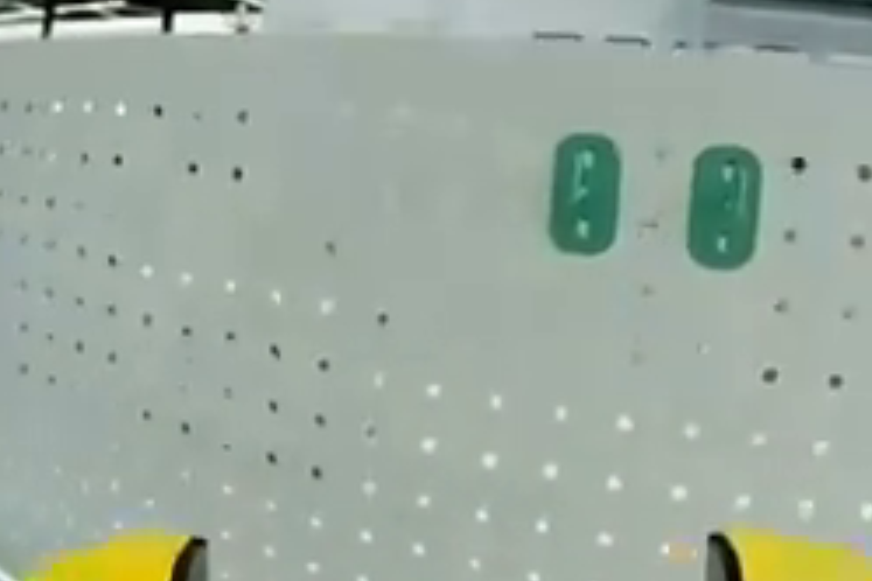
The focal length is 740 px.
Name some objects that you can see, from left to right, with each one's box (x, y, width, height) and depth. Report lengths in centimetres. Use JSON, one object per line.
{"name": "green plastic hook", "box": [550, 133, 73, 123], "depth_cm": 27.2}
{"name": "green plastic hook", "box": [686, 147, 77, 123], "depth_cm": 25.6}

